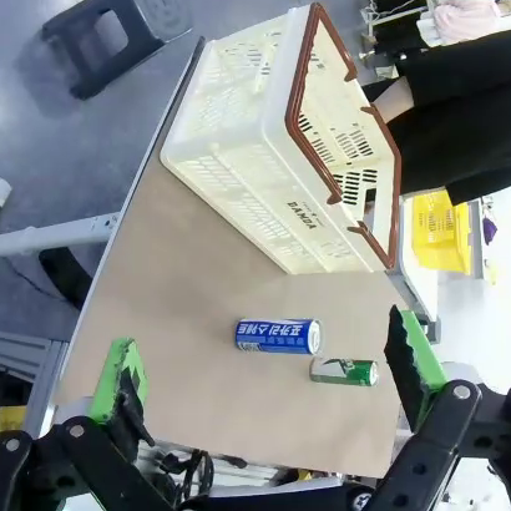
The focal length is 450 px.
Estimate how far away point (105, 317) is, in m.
0.507
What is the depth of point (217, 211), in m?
0.687
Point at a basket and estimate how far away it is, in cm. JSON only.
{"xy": [278, 140], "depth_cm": 46.6}
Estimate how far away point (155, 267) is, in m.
0.579
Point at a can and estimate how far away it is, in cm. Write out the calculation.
Location: (297, 337)
Endpoints: (278, 320), (278, 352)
Size in pixels = 352 − 320 = 32 px
Physical size ≈ 4.7 cm
Depth = focal length × physical size / size in pixels = 450 × 4.7 / 32 = 66.1 cm
